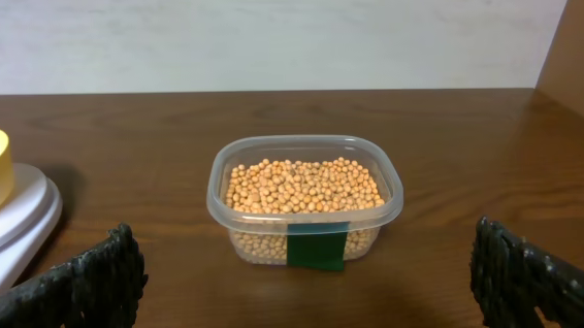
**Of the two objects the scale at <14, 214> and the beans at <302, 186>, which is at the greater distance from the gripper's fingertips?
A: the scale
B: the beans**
A

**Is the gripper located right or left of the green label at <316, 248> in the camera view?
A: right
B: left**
B

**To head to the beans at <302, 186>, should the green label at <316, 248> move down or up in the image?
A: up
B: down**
A

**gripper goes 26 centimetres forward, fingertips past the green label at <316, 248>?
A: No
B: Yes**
B

